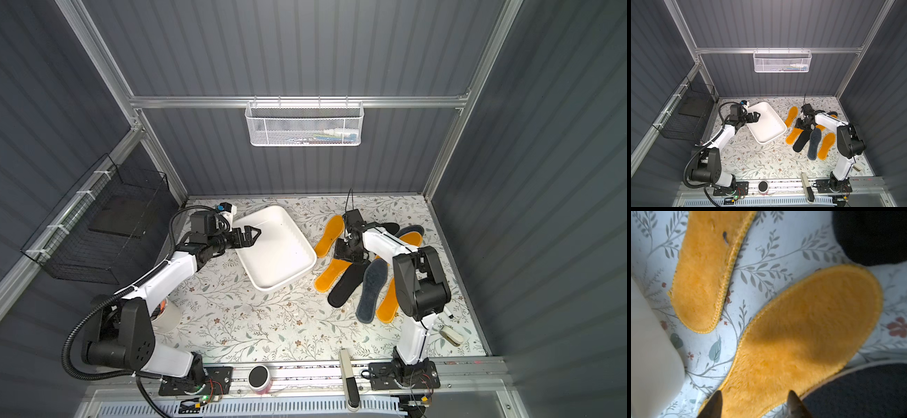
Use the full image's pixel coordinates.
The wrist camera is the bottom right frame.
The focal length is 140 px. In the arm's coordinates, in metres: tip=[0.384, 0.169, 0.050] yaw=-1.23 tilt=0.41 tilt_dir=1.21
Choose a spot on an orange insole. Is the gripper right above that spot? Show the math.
Orange insole: pixel (799, 328)
Where the gripper would land: (768, 372)
Offset right in the picture: about 0.024 m
Offset up in the picture: about 0.041 m
Picture right, in the arm's axes = (cos(yaw), sin(yaw)) = (cos(-1.23), sin(-1.23)) = (0.334, -0.942)
Picture up, in the arm's axes = (-sin(yaw), cos(yaw)) = (0.942, 0.334)
Move = offset right * picture right + offset up * picture up = 0.024 * (0.334, -0.942) + 0.041 * (0.942, 0.334) = (0.047, -0.009) m
New position = tip + move = (0.384, 0.169) + (0.047, -0.009) = (0.431, 0.160) m
Length of the move = sqrt(0.047^2 + (-0.009)^2) = 0.048 m
Lined up (within 0.02 m)? 0.048 >= 0.02, so no
